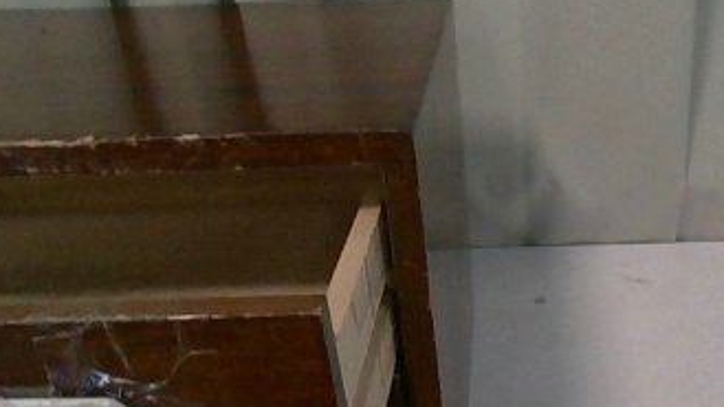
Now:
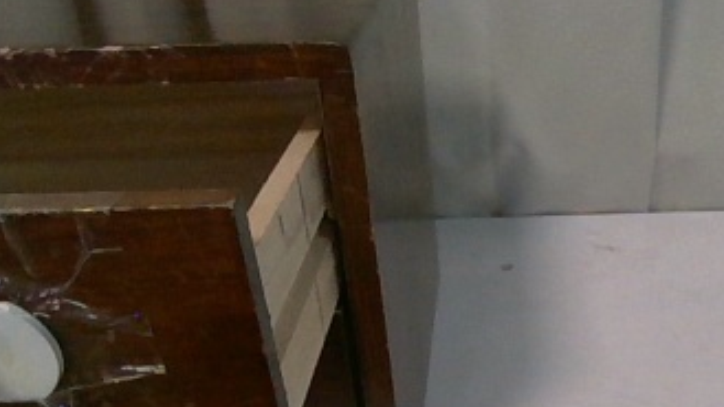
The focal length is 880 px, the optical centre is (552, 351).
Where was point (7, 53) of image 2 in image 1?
[91, 143]
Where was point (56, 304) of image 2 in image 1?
[153, 399]
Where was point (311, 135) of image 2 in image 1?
[372, 212]
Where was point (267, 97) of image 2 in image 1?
[332, 178]
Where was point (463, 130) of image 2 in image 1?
[496, 166]
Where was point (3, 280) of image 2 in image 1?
[105, 378]
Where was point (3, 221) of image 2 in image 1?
[108, 327]
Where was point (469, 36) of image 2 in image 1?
[504, 76]
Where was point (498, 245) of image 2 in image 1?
[530, 277]
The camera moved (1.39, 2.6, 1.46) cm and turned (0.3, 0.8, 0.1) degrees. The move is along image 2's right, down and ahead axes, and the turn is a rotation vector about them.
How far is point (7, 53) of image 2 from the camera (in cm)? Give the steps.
Match in image 1: (91, 143)
Lens distortion: too large to triangulate
Depth by eye ≈ 27.8 cm
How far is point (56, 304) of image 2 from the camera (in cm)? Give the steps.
Match in image 1: (153, 399)
Lens distortion: small
Corrected for the turn = (153, 399) rotated by (-0.3, -0.8, -0.1) degrees = (138, 405)
Disparity in y = 405 - 304 = 101 px
Pixels from centre = 405 - 351 = 54 px
Depth = (focal length × move down - pixels from centre × move ahead) / disparity = (880 × 2.6 - 54 × 1.46) / 101 = (2288 - 78.84) / 101 = 2209.16 / 101 = 21.9 cm
